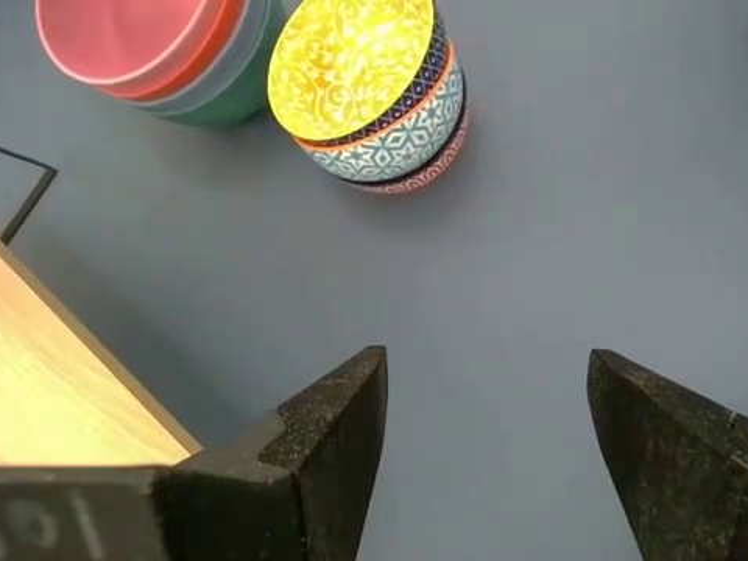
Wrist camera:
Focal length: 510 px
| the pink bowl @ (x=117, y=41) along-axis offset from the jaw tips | 31.8 cm |
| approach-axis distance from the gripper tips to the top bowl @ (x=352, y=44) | 23.2 cm |
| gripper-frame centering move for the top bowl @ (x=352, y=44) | 6.5 cm to the left, then 8.3 cm up |
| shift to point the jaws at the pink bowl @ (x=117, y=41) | 25.6 cm to the left, then 9.3 cm up |
